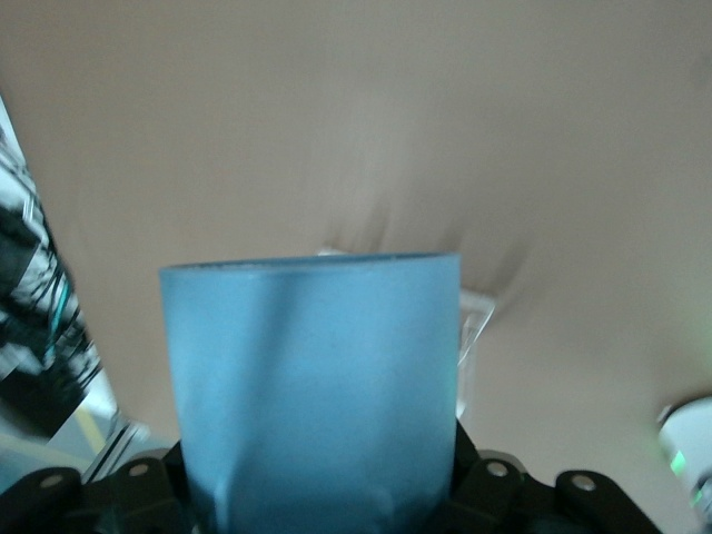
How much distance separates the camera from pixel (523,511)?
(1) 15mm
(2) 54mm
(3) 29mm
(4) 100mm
(4)
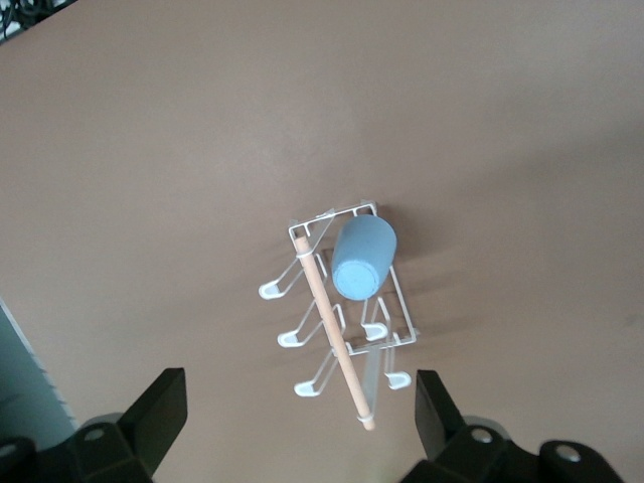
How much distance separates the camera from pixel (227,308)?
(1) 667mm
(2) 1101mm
(1)
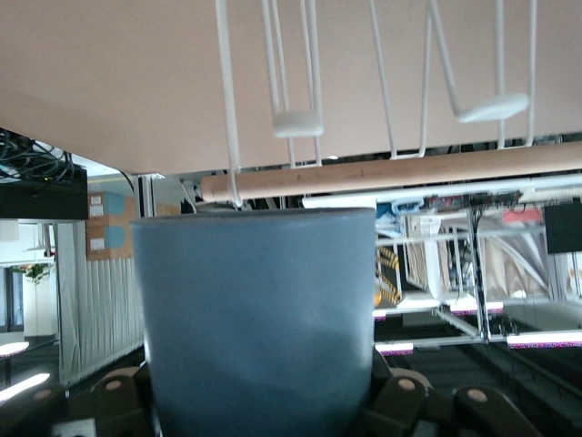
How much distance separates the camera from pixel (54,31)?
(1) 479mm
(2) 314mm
(2)
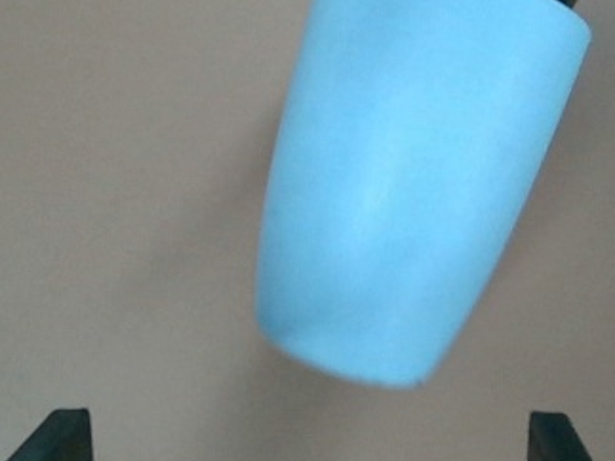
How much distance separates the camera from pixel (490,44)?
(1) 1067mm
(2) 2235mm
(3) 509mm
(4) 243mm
(4)
